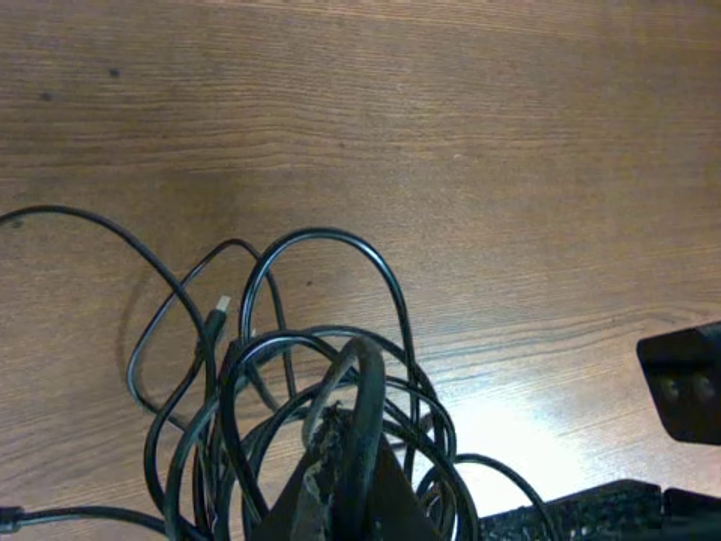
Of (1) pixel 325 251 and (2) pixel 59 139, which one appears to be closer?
(2) pixel 59 139

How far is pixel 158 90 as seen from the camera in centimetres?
29.6

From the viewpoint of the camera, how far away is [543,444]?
0.409 meters

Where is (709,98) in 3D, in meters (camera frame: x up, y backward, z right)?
(0.183, -0.515, 0.372)

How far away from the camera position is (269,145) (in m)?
0.323

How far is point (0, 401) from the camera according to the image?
260 millimetres

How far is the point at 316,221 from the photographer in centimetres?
33.4

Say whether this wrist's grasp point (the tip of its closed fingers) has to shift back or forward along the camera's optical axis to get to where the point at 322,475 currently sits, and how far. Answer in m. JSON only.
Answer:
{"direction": "back", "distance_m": 0.024}

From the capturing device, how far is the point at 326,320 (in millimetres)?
335

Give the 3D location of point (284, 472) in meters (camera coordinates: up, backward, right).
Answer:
(-0.133, -0.321, -0.050)

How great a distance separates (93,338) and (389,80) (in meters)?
0.264

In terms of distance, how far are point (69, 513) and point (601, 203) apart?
46.5 centimetres

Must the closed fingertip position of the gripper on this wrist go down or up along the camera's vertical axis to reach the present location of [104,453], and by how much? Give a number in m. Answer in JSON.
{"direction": "down", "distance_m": 0.071}

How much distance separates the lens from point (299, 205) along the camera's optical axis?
33.0 centimetres

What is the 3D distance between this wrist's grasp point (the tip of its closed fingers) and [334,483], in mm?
27

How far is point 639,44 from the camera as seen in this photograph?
1.548ft

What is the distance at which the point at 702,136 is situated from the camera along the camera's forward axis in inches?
19.96

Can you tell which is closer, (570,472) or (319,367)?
(319,367)

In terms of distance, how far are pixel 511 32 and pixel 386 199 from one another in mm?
191

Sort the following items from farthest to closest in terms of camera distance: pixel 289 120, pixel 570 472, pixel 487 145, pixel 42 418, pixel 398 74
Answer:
1. pixel 570 472
2. pixel 487 145
3. pixel 398 74
4. pixel 289 120
5. pixel 42 418

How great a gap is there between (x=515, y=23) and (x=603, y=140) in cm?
13.4

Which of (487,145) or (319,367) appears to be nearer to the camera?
(319,367)

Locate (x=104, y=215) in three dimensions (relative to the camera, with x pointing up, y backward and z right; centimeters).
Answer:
(3.2, -28.3, -14.9)

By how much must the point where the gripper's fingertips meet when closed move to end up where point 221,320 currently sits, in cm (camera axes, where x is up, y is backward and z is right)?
(0.2, -21.1, -8.6)

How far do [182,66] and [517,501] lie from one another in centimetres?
40.7

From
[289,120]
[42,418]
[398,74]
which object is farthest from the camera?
[398,74]

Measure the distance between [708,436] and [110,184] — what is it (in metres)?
0.315
